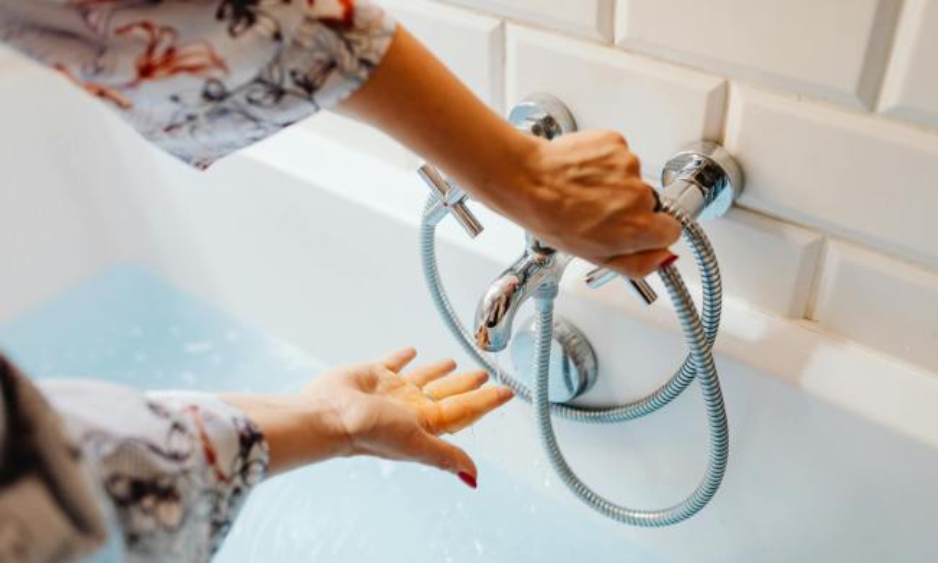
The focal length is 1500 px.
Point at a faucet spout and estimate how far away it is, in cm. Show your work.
Pixel: (515, 293)
Edges: (476, 344), (551, 249)
Size in the image = sqrt((551 - 476)**2 + (344 - 249)**2) = 121 px
True size ~ 8.8 cm
Depth = focal length * true size / size in the image = 1500 * 8.8 / 121 = 109.1 cm
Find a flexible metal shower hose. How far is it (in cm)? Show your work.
Pixel: (631, 410)
Edges: (420, 251), (726, 439)
Size in the image = sqrt((726 - 420)**2 + (439 - 251)**2) = 359 px
True size ~ 26.7 cm
Depth = focal length * true size / size in the image = 1500 * 26.7 / 359 = 111.6 cm
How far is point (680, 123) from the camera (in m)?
1.12
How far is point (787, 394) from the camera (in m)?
1.11
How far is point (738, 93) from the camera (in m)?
1.08
